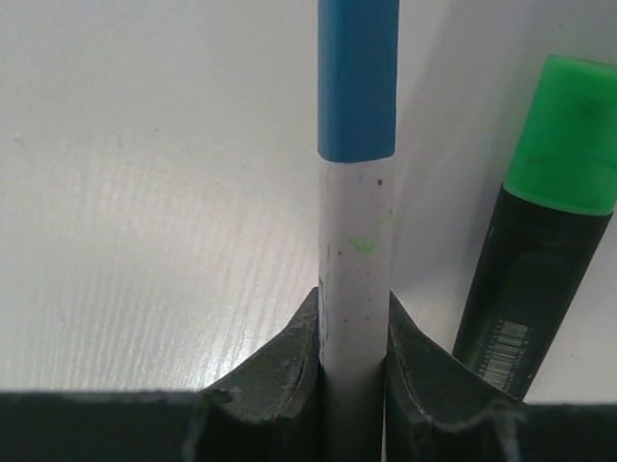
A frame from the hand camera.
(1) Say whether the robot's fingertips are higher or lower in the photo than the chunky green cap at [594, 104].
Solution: In the photo, the robot's fingertips appear lower than the chunky green cap at [594, 104].
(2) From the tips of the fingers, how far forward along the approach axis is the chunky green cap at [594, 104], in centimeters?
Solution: 1.2 centimeters or so.
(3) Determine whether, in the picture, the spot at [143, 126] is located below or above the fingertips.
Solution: The spot at [143, 126] appears above the fingertips in the picture.
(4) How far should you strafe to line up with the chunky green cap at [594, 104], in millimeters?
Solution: My estimate is 54 millimeters right.
